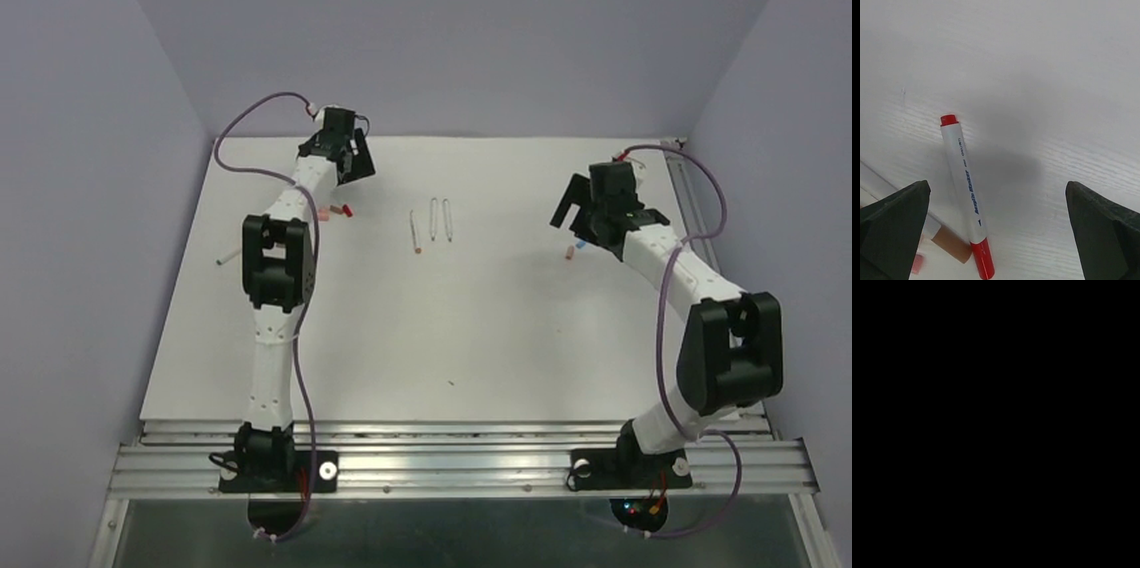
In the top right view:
Query: What would a ruler say the red pen seen at <965, 194> is, lengthwise? A rough figure will do. Tell me briefly.
Result: About 12 centimetres, I think.
